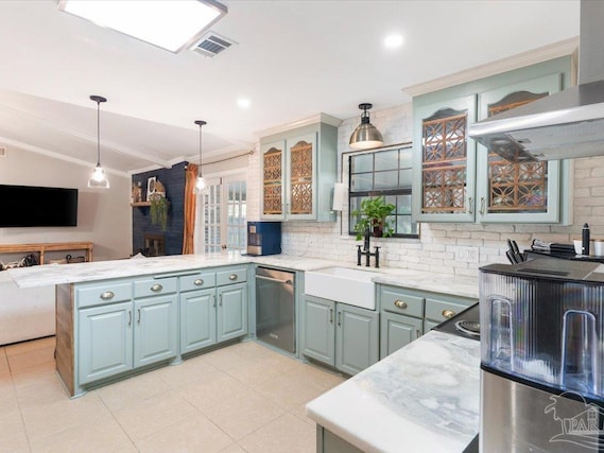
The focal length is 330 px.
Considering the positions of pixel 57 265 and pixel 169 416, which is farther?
pixel 57 265

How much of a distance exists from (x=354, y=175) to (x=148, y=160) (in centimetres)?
465

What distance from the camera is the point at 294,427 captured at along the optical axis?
223 centimetres

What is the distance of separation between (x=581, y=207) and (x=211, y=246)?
205 inches

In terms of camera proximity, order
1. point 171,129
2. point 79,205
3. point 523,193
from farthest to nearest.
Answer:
point 79,205 → point 171,129 → point 523,193

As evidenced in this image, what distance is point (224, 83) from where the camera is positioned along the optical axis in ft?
8.94

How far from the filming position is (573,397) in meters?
0.57

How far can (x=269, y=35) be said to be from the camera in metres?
2.01

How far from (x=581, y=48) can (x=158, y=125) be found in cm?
456

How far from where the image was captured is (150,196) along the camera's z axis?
23.1 feet

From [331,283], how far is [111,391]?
6.60 feet

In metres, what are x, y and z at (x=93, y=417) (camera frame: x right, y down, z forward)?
(-1.48, 1.36, 2.33)

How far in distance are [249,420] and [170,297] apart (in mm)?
1370

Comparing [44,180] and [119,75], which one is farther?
[44,180]

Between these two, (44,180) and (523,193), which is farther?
(44,180)

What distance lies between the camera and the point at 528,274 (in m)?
0.64

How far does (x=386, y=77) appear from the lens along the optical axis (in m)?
2.58

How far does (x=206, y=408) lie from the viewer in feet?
7.98

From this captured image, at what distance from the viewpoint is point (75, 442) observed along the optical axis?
207cm

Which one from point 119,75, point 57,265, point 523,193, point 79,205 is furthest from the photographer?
point 79,205

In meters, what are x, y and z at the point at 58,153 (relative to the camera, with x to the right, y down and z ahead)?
(-5.22, -1.57, 7.06)

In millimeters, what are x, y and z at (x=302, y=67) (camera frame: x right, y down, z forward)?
(1, -1188, 2426)

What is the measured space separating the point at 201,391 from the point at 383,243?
7.03 ft
